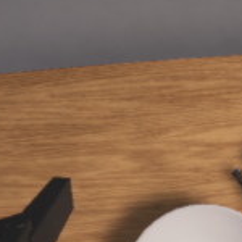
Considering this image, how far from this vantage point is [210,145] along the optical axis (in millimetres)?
482

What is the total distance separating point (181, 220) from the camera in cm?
40.9

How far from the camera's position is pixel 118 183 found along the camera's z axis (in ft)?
1.53

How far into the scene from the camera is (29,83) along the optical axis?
21.35 inches

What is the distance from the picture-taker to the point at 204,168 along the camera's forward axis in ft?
1.54

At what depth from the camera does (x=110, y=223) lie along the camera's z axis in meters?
0.44
